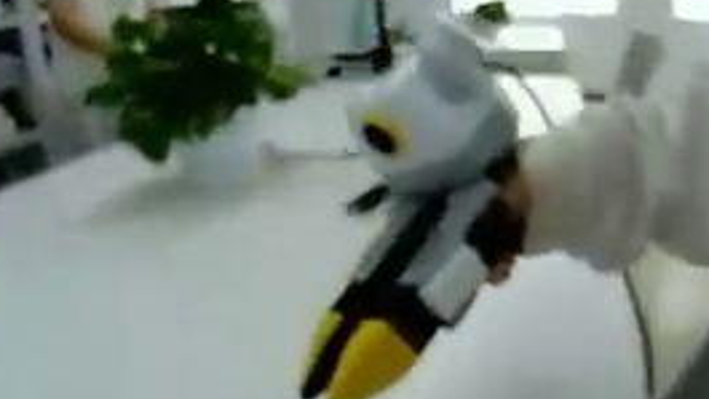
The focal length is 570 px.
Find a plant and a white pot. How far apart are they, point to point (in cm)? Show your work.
Plant: at (188, 65), depth ≈ 80.4 cm
White pot: at (223, 159), depth ≈ 89.8 cm
Gap in the image plane ≈ 13.6 cm
Depth gap = 89.8 − 80.4 = 9.4 cm
Distance = √(gap in the image plane² + depth gap²) = √(13.6² + 9.4²) = 16.5 cm
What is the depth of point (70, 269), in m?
0.698
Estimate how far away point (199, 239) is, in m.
0.727
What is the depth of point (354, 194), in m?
0.808
